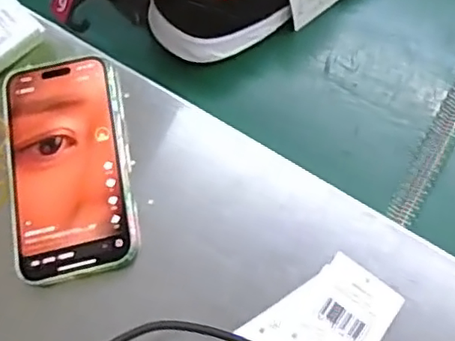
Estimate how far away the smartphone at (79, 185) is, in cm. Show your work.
Edge pixels: (61, 61), (82, 276)
Real size parallel to the image plane ≈ 14.5 cm
Apparent size = √((82 − 61)² + (276 − 61)²) = 216 px
Focal length ≈ 590 px
Distance = focal length × real size ÷ apparent size = 590 × 14.5 ÷ 216 = 39.6 cm
